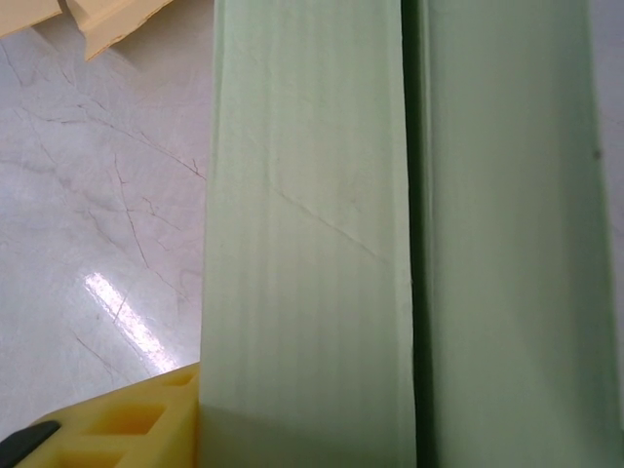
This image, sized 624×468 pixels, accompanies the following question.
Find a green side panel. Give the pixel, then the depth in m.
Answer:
[312,245], 0.067 m

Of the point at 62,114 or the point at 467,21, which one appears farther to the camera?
the point at 62,114

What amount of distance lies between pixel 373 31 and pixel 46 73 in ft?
0.69

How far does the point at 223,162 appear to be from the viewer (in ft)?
0.23

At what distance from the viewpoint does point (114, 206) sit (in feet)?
0.62

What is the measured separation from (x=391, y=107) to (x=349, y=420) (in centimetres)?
5.4

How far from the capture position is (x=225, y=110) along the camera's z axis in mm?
72

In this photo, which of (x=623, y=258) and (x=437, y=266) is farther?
(x=623, y=258)

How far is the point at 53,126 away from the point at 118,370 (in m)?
0.13

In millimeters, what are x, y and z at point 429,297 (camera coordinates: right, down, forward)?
(20, 10, 64)

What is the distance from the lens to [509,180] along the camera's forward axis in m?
0.06

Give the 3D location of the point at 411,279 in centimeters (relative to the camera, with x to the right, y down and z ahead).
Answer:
(1.8, 0.7, 6.5)

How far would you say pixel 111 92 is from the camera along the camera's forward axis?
0.20m

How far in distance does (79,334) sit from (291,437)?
16.3cm

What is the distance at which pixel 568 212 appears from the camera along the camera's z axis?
0.06 meters

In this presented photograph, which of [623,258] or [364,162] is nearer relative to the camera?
[364,162]

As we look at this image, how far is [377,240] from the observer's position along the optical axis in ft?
0.21

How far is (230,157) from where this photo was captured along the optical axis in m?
0.07
